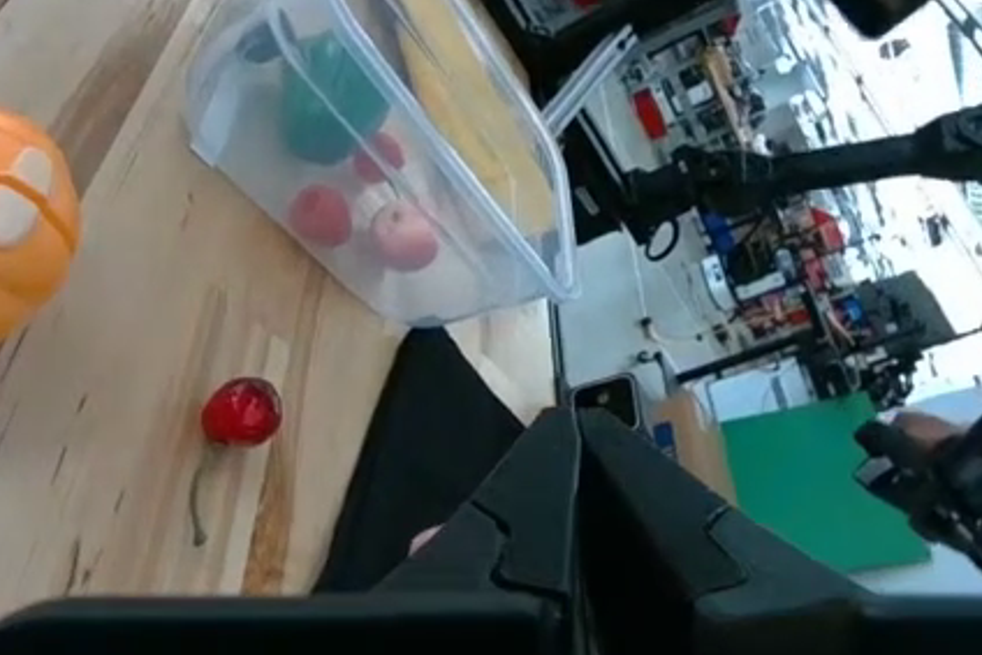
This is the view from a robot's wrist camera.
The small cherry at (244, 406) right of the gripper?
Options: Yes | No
No
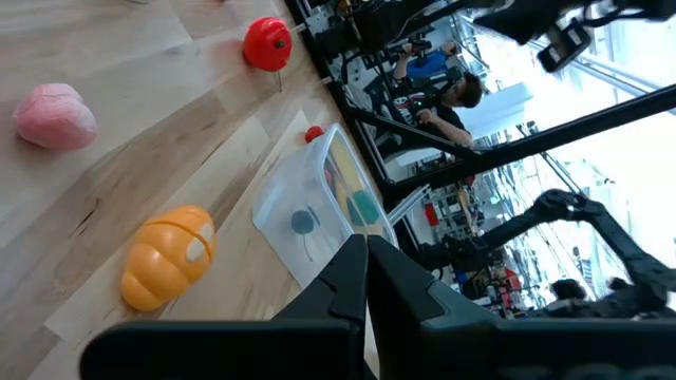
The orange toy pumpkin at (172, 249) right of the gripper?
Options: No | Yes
No
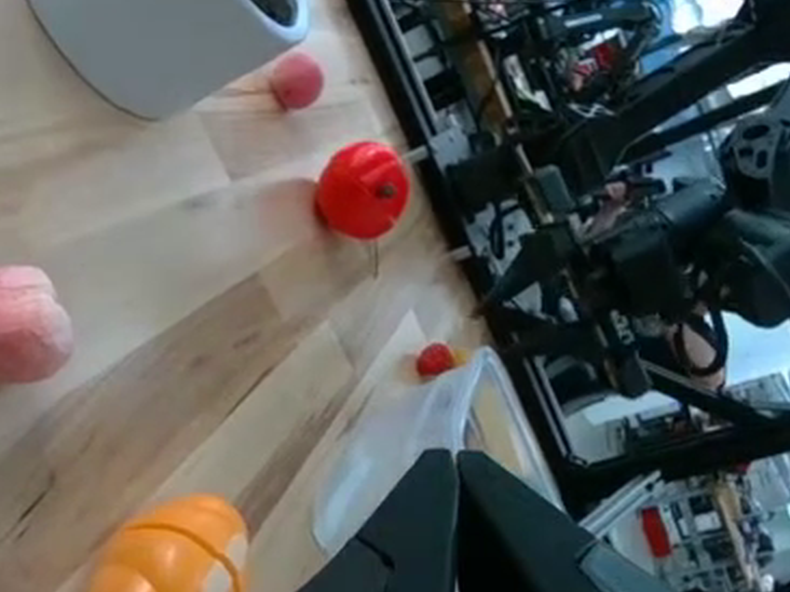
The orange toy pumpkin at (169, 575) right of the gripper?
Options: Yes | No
No
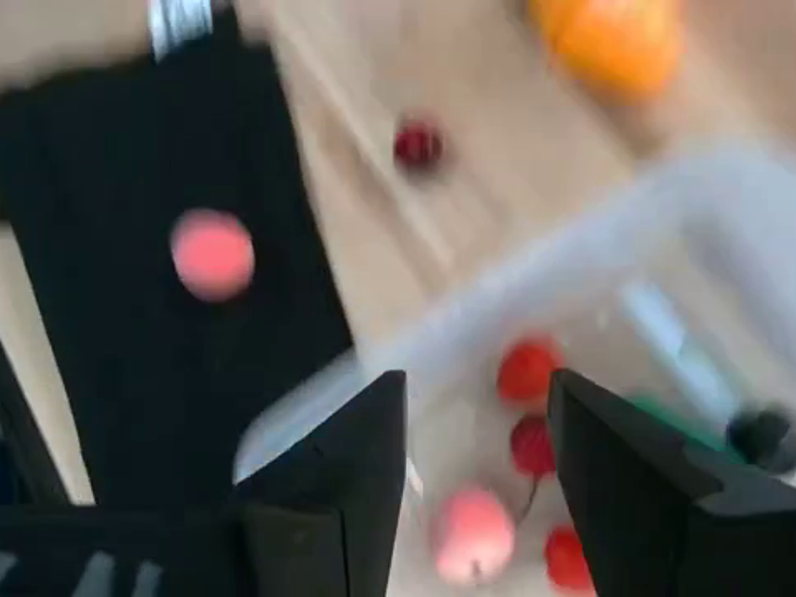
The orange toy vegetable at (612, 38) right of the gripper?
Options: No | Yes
Yes
